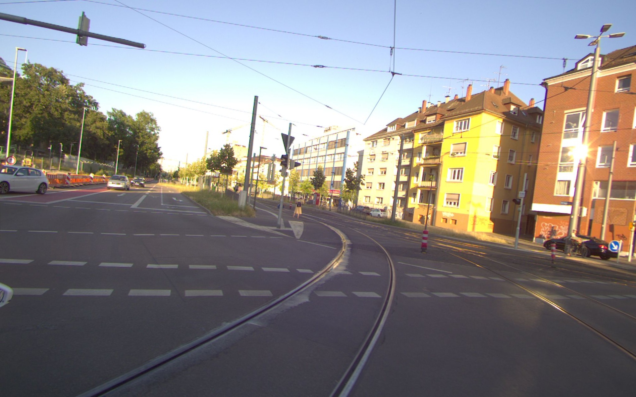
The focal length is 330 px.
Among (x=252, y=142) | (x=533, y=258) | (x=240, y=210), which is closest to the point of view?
(x=533, y=258)

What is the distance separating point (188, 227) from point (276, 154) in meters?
17.1

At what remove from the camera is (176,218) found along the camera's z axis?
13989 mm

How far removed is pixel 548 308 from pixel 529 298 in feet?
2.34

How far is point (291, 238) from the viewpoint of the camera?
1187 cm

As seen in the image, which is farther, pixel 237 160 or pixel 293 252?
pixel 237 160

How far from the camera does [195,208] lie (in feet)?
67.2

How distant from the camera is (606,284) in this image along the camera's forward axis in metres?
10.2

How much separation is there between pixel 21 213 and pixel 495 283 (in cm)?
1382

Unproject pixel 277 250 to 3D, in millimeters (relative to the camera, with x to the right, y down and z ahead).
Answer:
(-1128, 1125, 8821)

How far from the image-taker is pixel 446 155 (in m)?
45.7

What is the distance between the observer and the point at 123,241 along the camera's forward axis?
7784 millimetres

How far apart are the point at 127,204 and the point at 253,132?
33.6 feet

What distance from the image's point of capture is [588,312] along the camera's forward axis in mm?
6348

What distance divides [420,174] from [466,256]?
129ft

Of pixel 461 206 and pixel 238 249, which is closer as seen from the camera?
pixel 238 249

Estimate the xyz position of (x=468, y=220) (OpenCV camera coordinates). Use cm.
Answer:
(1894, 165, 4145)

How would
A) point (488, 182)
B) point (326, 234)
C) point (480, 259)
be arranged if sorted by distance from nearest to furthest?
point (480, 259) → point (326, 234) → point (488, 182)

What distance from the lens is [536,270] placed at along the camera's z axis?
11.4m

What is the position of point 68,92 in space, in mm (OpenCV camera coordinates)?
(-60561, -26806, 78995)

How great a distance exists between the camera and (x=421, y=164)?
50.1 metres

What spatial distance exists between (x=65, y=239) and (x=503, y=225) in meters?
48.2

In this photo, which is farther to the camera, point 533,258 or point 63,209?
point 533,258
